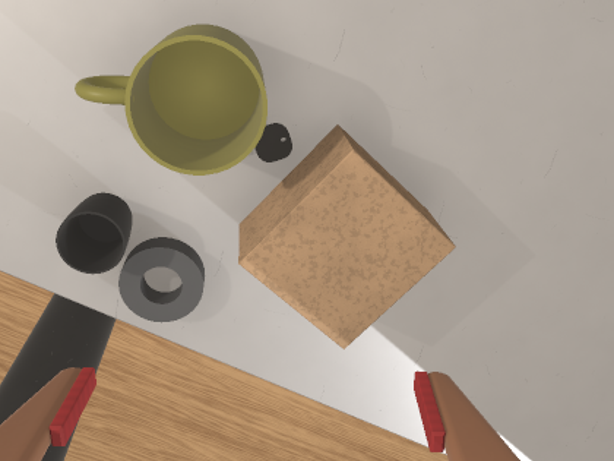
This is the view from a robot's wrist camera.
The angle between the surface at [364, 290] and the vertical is 90°.
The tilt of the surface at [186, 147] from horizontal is 90°.
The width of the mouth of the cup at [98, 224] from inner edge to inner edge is 4.4 centimeters.
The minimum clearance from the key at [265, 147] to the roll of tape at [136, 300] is 7.6 centimeters.
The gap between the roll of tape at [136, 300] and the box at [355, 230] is 4.1 centimeters.
